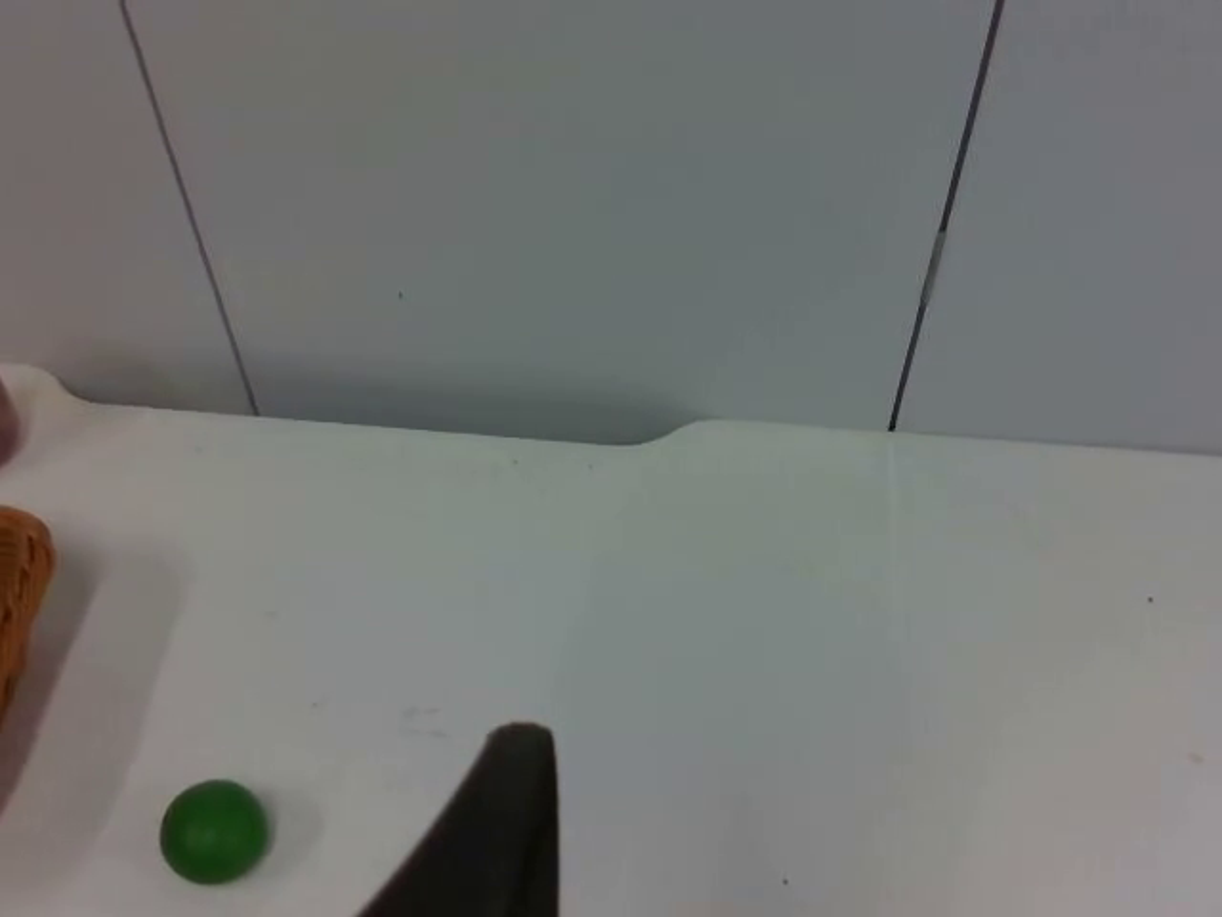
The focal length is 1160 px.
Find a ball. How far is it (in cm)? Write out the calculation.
Pixel: (212, 830)
Edge pixels: (161, 832), (273, 832)
Apparent span = 273 - 161 = 112 px
Real span ≈ 4.7 cm
Distance = focal length · real span / apparent span = 1160 · 4.7 / 112 = 48.7 cm
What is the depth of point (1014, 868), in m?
0.523
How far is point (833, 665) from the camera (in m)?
0.599
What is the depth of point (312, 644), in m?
0.609
